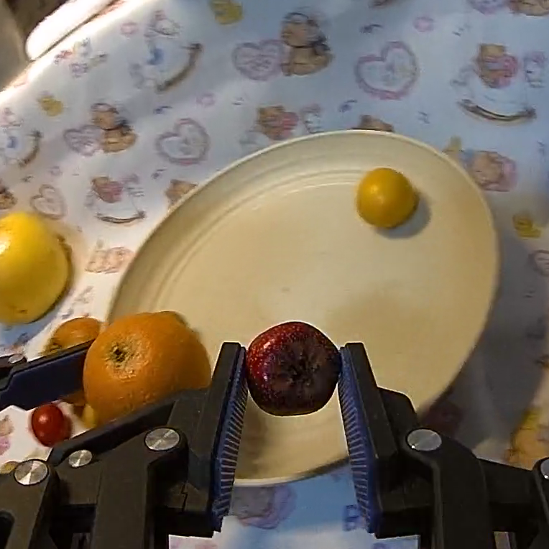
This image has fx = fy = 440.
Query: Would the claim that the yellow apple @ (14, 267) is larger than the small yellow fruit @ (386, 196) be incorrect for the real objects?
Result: No
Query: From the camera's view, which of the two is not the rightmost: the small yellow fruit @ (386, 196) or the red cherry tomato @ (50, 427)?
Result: The red cherry tomato
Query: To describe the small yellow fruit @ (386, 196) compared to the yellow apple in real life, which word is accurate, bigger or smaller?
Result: Smaller
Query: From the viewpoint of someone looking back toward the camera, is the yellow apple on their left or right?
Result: Right
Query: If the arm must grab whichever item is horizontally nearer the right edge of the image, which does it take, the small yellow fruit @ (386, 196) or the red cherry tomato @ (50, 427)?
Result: The small yellow fruit
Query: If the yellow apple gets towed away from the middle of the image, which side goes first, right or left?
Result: Left
